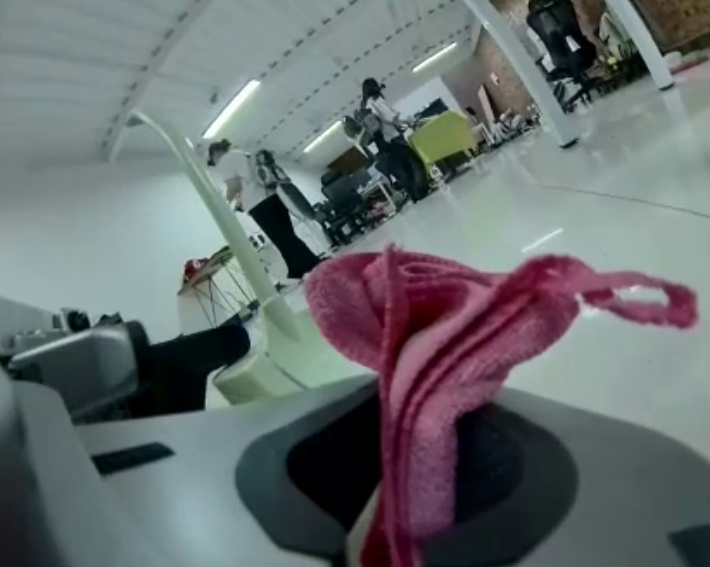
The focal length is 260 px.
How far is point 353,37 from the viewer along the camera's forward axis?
10.471 ft

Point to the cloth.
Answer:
[439, 322]

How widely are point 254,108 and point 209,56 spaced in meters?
1.568

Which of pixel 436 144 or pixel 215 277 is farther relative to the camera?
pixel 215 277

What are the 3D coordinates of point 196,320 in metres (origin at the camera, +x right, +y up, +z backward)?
(-1.940, -0.479, -3.089)

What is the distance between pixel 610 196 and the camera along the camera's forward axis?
0.225m

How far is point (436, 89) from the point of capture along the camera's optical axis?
16.735 feet

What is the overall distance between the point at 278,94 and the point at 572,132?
479.5 centimetres

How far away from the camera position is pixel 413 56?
443.4 centimetres

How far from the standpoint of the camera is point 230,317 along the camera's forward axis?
11.280ft

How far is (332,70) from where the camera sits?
3.876 meters

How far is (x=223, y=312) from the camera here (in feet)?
11.143

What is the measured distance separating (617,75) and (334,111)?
18.732ft

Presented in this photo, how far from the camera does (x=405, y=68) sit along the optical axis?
4.703m

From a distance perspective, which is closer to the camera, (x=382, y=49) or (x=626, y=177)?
(x=626, y=177)

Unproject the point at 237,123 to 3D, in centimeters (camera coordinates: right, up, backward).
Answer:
(-218.4, 270.5, -403.6)

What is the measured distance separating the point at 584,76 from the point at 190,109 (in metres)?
4.891

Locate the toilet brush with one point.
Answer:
[261,360]

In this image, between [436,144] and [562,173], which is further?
[436,144]
